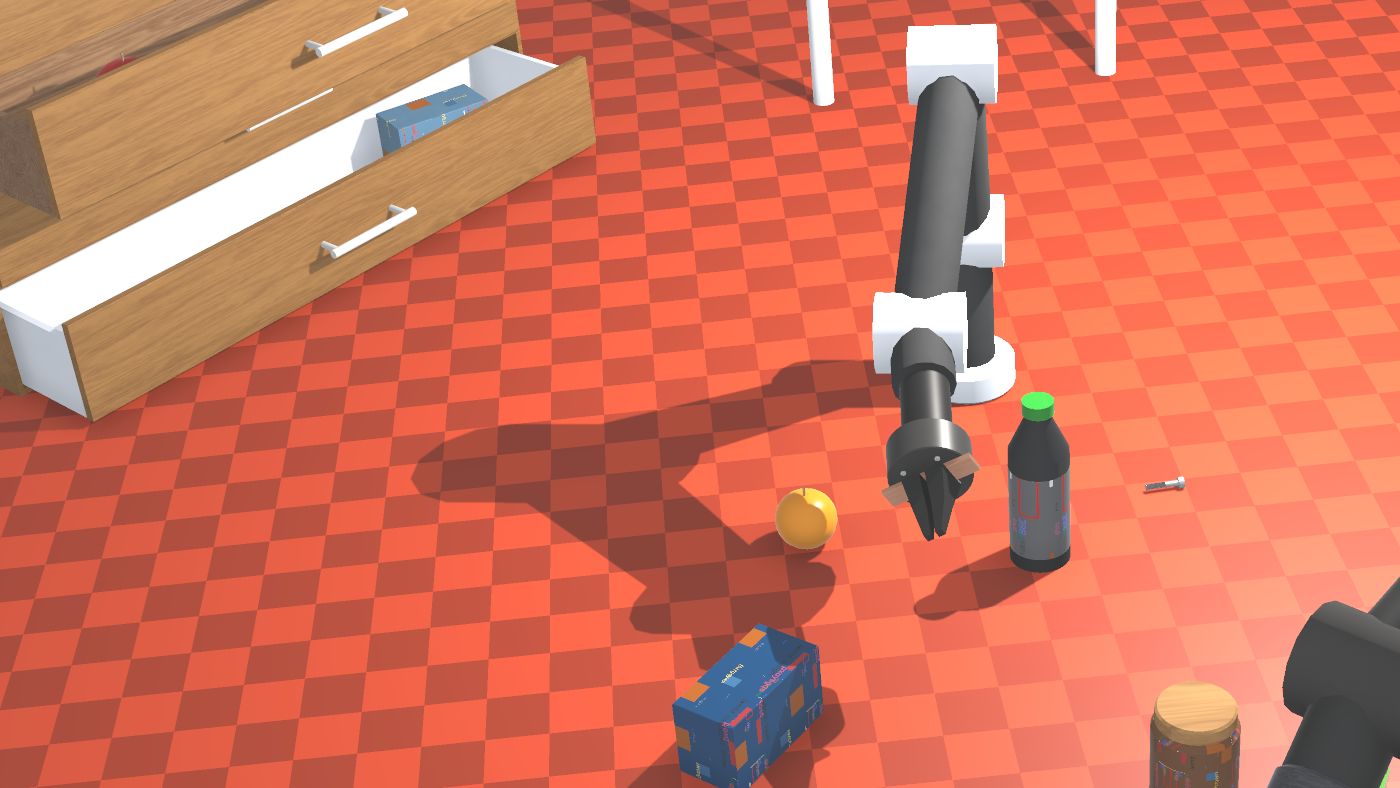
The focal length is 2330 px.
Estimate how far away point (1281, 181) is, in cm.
282.1
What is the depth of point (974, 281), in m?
2.409
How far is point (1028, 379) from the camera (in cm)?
249.9
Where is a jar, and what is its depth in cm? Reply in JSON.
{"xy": [1194, 738], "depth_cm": 181.7}
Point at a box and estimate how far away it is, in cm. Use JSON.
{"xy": [748, 708], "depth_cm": 196.5}
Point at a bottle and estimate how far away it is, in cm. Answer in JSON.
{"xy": [1039, 489], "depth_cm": 215.9}
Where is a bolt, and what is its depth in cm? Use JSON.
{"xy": [1176, 482], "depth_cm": 230.1}
